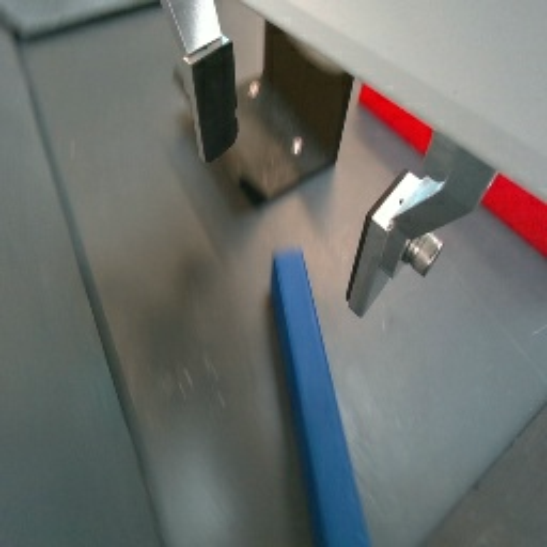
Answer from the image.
<question>How far from the point at (84, 71) is the point at (304, 385) (cm)?</question>
<answer>34.9 centimetres</answer>
<question>Give a pixel on the dark L-shaped fixture, and its distance along the optical axis in cm. Answer "n/a" if you can't see it.</question>
<answer>(295, 133), 31.6 centimetres</answer>
<question>Camera-to-point at (204, 306) range (cm)?</question>
<answer>Depth: 24.0 centimetres.</answer>
